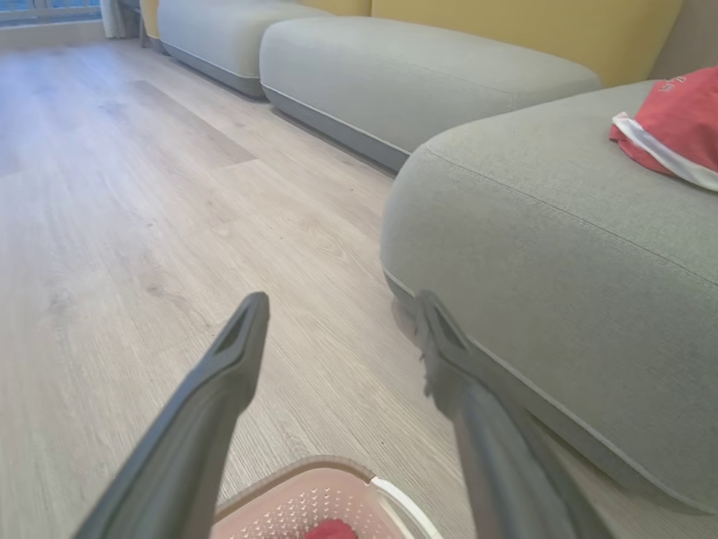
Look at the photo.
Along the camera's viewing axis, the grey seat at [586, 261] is 39.6 cm out.
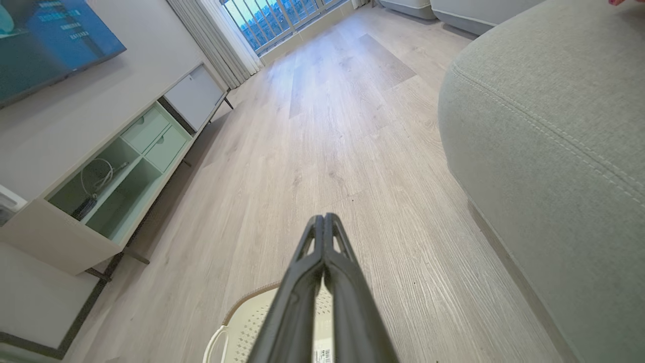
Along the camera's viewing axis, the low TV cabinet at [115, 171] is 138.8 cm out.
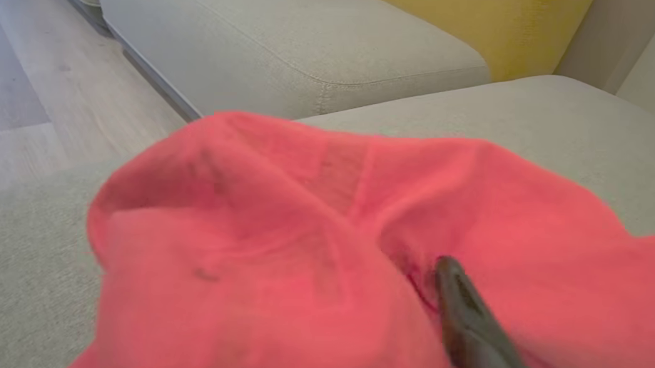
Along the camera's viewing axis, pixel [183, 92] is 92.3 cm out.
